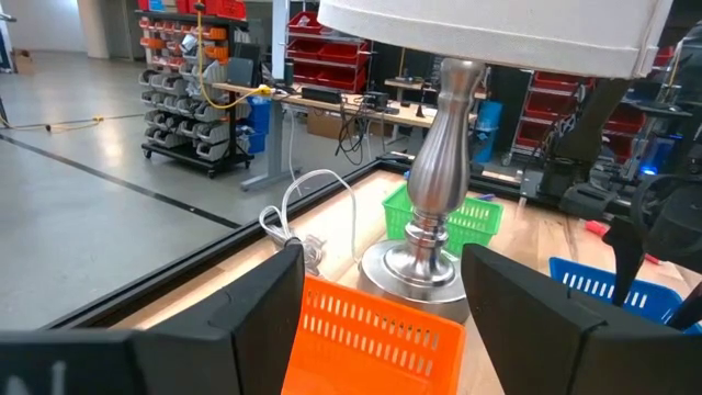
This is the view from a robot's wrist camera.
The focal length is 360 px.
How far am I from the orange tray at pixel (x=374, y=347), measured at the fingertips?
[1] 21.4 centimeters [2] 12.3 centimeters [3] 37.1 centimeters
1
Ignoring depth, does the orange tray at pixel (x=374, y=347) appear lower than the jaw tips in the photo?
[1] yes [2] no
1
